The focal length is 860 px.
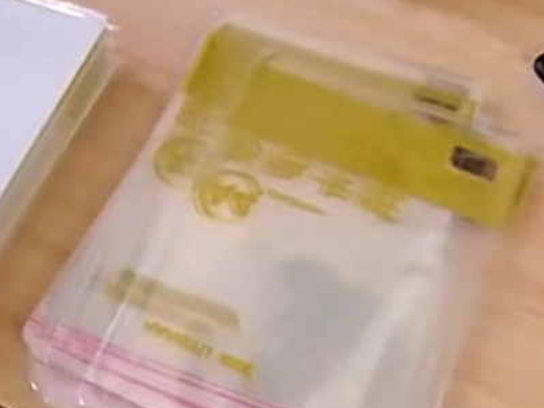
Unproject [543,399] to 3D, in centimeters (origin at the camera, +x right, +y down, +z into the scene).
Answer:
(18.0, 13.3, 60.6)

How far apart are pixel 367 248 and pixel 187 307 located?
13.8 centimetres

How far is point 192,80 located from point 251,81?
0.047 meters

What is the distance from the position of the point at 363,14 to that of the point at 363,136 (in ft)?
0.390

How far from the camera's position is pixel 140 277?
23.44 inches

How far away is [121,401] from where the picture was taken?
0.547 metres

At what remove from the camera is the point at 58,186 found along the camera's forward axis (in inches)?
24.93

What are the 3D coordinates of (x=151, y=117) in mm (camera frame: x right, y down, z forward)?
(-94, -67, 673)

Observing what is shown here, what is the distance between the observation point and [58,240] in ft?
1.990

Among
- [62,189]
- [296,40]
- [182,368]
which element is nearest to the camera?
[182,368]

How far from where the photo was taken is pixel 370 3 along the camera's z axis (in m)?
0.754

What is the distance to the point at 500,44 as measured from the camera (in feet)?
2.494

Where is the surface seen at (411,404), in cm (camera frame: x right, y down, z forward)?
(9.2, 13.4, 58.3)

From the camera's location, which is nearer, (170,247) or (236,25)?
(170,247)

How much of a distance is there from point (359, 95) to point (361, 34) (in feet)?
0.187

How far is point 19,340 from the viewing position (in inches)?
21.79

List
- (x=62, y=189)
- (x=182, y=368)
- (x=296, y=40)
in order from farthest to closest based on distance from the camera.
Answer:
(x=296, y=40) > (x=62, y=189) > (x=182, y=368)

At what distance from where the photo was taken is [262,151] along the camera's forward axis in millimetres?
672

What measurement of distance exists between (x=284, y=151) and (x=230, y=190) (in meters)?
0.055

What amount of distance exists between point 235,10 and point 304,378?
32.1cm

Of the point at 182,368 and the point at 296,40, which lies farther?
the point at 296,40

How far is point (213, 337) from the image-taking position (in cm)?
58.3

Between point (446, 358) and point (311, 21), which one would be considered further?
point (311, 21)
